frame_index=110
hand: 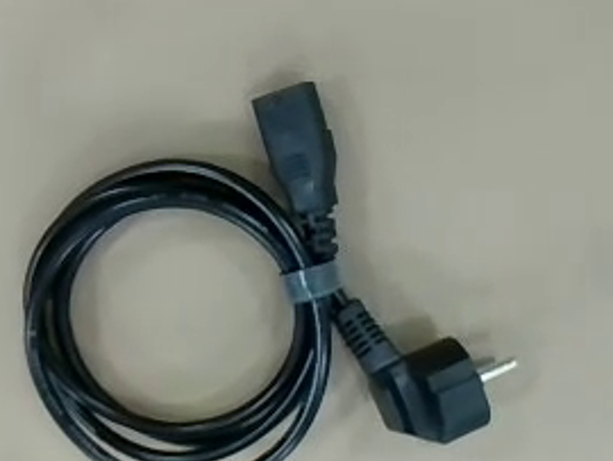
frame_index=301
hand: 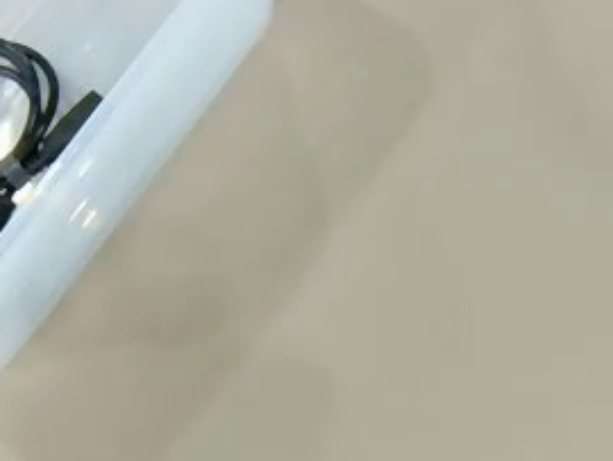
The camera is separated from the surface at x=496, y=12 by 48.4 centimetres.
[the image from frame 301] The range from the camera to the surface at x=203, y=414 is 44.8 centimetres.
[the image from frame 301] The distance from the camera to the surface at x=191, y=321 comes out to 46.3 centimetres.
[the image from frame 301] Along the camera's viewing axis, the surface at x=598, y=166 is 44.9 centimetres out.
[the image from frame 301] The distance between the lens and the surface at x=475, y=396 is 42.8 centimetres.
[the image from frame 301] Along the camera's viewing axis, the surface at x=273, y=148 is 48.2 centimetres out.
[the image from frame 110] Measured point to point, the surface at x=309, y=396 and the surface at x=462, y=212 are 8.9 centimetres apart.
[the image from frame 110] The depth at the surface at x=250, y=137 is 30.4 centimetres.
